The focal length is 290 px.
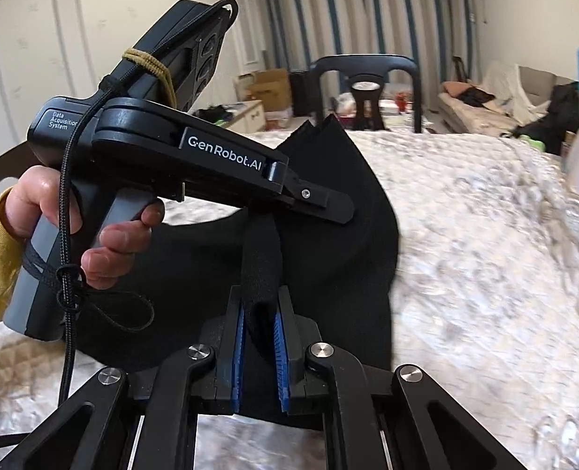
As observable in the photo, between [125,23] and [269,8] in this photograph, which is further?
[269,8]

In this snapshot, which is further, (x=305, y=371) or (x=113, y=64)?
(x=113, y=64)

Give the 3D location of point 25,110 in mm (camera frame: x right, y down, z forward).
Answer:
(-1278, -611, 876)

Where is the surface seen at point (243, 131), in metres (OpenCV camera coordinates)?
(-0.414, -0.954, 2.541)

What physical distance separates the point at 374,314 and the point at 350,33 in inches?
163.14

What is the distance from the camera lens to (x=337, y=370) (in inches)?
2.85

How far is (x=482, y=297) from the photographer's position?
212 millimetres

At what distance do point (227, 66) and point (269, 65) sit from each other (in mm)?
1220

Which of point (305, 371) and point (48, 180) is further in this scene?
point (48, 180)

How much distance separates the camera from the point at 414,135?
555 mm

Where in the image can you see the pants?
(369, 234)

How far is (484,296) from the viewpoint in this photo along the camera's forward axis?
0.696 feet

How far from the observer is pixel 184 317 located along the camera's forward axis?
0.229 meters

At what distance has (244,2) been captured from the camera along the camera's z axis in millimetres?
2854

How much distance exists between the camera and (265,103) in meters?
3.233

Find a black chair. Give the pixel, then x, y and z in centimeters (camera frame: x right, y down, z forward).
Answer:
(367, 80), at (27.7, -51.3, 85.7)

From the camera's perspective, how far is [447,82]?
270.7 cm

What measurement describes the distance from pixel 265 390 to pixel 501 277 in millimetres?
234

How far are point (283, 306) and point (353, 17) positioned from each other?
4.246 m
